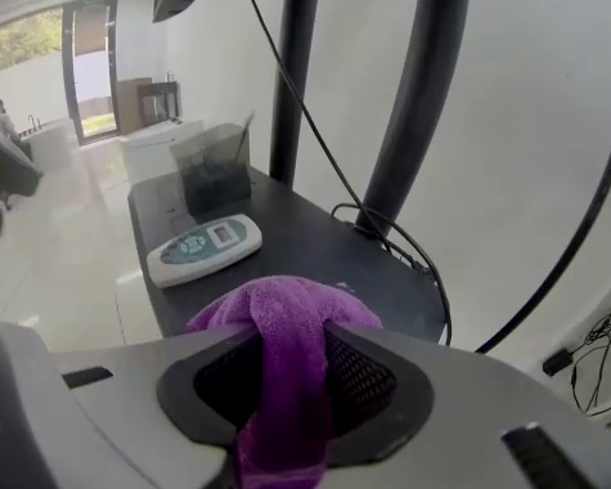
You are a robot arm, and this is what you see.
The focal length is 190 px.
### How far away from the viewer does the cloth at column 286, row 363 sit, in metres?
around 0.093 m

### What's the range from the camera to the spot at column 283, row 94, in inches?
around 9.9 in

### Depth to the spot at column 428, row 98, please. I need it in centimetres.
around 13.5 cm

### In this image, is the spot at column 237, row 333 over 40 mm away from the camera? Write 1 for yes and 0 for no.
1

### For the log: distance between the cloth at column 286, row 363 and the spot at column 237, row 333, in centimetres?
around 3.0 cm

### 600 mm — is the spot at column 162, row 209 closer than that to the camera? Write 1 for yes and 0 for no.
1

